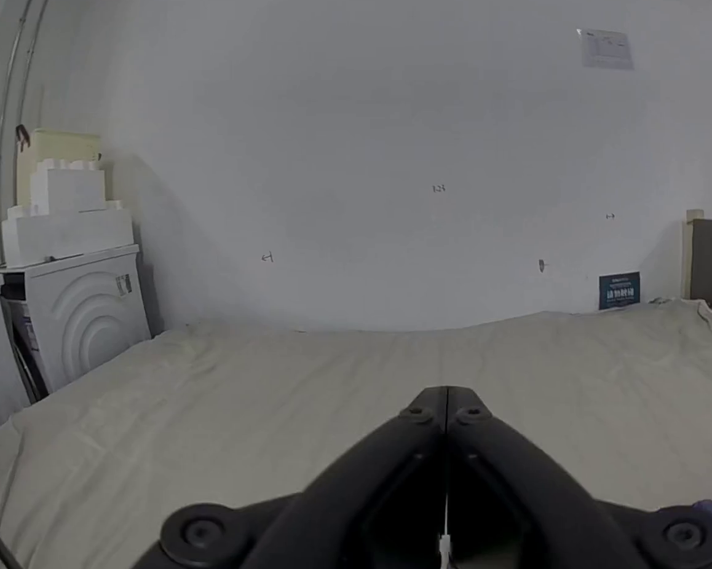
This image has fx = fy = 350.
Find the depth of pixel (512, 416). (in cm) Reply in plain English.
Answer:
The distance between the lens and pixel (512, 416) is 58.4 cm.
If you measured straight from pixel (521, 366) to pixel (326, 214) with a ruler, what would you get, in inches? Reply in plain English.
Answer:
Measured point to point, pixel (521, 366) and pixel (326, 214) are 31.5 in apart.
